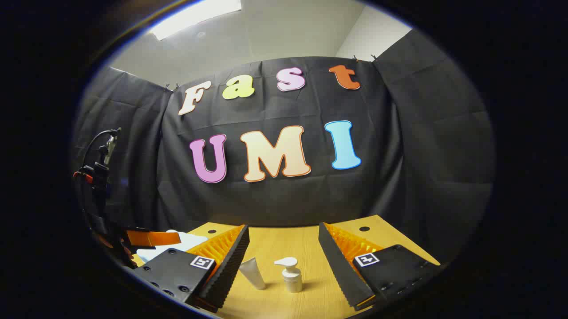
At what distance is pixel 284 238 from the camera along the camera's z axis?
0.644 m

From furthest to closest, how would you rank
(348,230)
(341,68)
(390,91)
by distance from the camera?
1. (341,68)
2. (390,91)
3. (348,230)

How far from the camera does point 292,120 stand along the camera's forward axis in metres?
0.794

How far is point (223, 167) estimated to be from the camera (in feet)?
2.531

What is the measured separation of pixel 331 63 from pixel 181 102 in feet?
4.249

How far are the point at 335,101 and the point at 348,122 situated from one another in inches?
7.40

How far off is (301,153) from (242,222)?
1.973ft

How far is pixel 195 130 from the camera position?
0.821 m

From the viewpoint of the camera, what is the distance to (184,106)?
33.11 inches

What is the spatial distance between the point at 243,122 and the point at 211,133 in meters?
0.236

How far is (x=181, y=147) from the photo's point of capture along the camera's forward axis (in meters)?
0.821

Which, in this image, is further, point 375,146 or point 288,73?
point 288,73

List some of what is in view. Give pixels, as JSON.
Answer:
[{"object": "tube", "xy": [253, 272]}, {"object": "suitcase", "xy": [188, 241]}, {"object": "upright pump bottle", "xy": [291, 275]}]

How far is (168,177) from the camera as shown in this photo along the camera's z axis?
0.819 m

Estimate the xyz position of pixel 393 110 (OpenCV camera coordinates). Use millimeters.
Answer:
(757, -431, 696)

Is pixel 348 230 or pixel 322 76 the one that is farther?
pixel 322 76

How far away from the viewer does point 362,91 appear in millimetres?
755

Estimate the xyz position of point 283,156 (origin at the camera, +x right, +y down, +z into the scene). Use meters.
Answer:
(-0.004, -0.052, 0.770)
